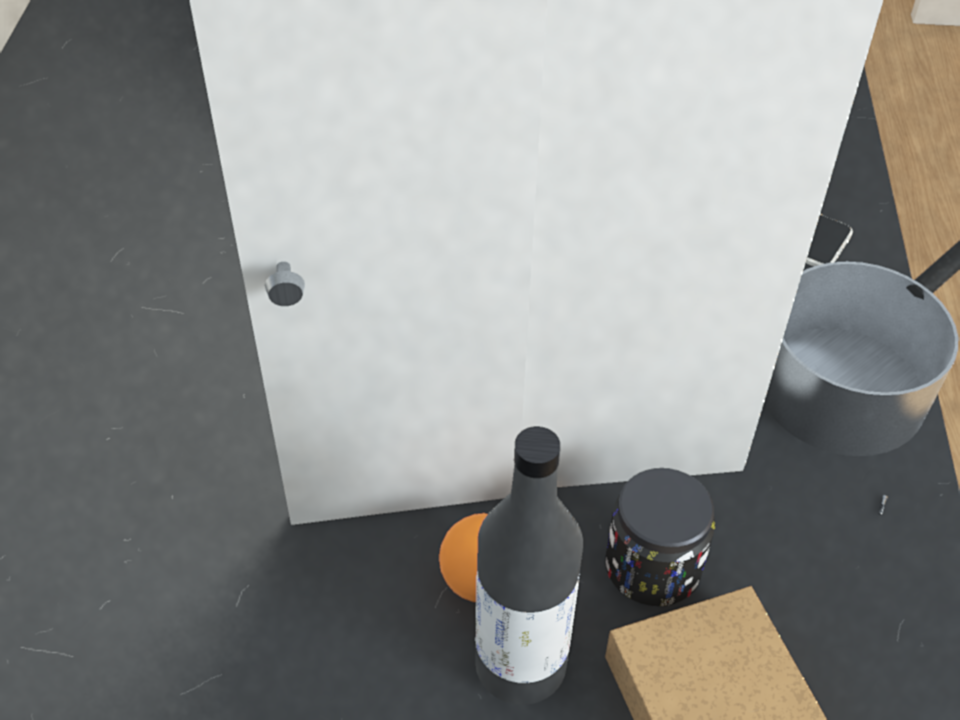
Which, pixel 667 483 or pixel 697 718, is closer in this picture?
pixel 697 718

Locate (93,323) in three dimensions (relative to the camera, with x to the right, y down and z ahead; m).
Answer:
(-0.401, -0.038, 1.258)

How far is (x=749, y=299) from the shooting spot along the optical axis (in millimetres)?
961

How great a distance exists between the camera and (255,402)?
1191 millimetres

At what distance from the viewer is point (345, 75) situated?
74.3 centimetres

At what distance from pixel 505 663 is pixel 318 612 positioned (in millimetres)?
189

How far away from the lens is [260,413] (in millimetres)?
1182

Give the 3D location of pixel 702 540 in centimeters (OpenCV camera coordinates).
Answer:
(18.2, 14.7, 99.0)

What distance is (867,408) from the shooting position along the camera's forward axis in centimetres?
109.9

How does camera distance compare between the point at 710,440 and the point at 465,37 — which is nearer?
the point at 465,37

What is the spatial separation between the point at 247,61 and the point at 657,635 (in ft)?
1.81

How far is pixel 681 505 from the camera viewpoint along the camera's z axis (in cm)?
99.9

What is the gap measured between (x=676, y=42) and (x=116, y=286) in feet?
2.44

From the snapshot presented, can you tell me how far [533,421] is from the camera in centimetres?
104.9

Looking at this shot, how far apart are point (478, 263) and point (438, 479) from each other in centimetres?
26.5

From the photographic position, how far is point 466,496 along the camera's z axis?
110.4 cm

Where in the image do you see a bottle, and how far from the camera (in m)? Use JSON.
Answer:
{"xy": [527, 578], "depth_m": 0.843}

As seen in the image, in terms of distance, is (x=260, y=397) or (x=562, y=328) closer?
(x=562, y=328)
